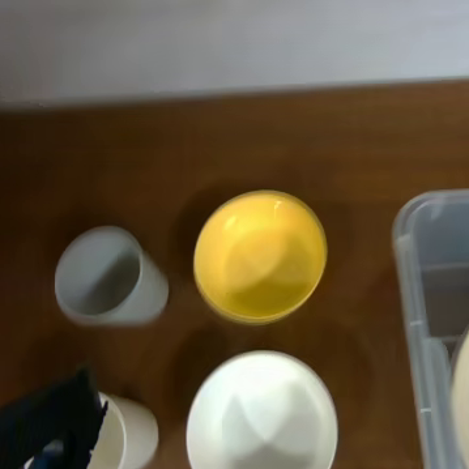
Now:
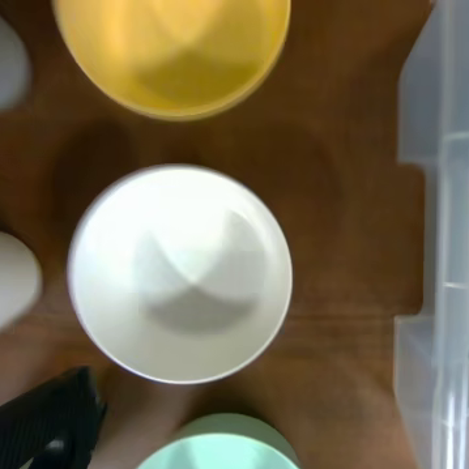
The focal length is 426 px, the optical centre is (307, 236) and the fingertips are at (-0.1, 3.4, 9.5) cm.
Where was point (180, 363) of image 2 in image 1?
out of view
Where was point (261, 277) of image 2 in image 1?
[315, 435]
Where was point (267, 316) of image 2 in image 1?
[319, 467]
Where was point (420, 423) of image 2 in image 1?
out of view
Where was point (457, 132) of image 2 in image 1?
[415, 321]
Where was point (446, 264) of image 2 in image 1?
[420, 396]
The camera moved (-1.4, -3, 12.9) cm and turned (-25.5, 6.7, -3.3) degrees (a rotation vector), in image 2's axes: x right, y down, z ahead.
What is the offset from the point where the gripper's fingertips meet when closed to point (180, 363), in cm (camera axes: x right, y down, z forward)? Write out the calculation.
Match in image 1: out of view, so can't triangulate
Depth by eye ≈ 24.6 cm
Right of the camera = (x - centre x) · depth / focal length = (180 - 307) · 24.6 / 426 = -7.3 cm
Down from the camera = (y - centre y) · depth / focal length = (363 - 236) · 24.6 / 426 = 7.3 cm
Offset = (right, down, depth) - fingertips = (-7.3, 7.3, 24.6) - (-0.1, 3.4, 9.5) = (-7.2, 3.9, 15.1) cm
Between the fingers? no
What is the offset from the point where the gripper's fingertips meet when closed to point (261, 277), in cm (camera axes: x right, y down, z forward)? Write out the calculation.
Match in image 1: (315, 435)
Lens distortion: small
Without the rotation = (315, 435) rotated by (25.5, -6.7, 3.3) degrees = (261, 232)
Disparity in y = 232 - 277 = -45 px
Pixels from centre = 232 - 236 = -4 px
Depth = (focal length · move down - pixels from centre · move ahead) / disparity = (426 · (-3) - (-4) · 12.9) / (-45) = (-1278 - (-51.6)) / (-45) = -1226.4 / (-45) = 27.3 cm
Right of the camera = (x - centre x) · depth / focal length = (261 - 307) · 27.3 / 426 = -2.9 cm
Down from the camera = (y - centre y) · depth / focal length = (277 - 236) · 27.3 / 426 = 2.6 cm
Offset = (right, down, depth) - fingertips = (-2.9, 2.6, 27.3) - (-0.1, 3.4, 9.5) = (-2.8, -0.8, 17.8) cm
Between the fingers? no
